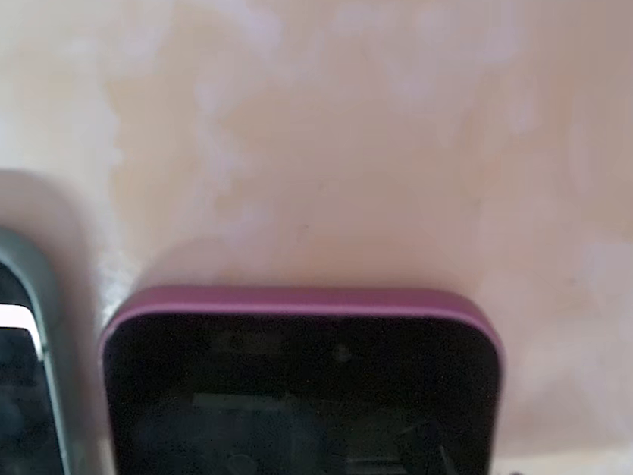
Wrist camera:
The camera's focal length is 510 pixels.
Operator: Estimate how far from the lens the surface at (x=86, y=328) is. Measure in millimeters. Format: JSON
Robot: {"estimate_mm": 97}
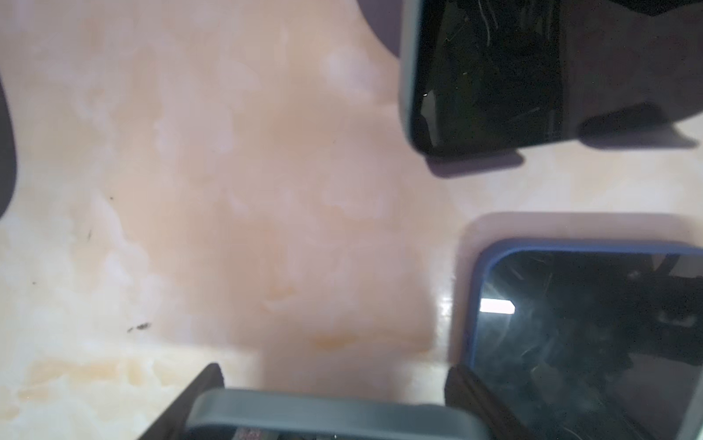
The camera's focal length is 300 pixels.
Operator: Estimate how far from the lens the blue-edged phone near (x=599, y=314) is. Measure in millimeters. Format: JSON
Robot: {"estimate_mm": 96}
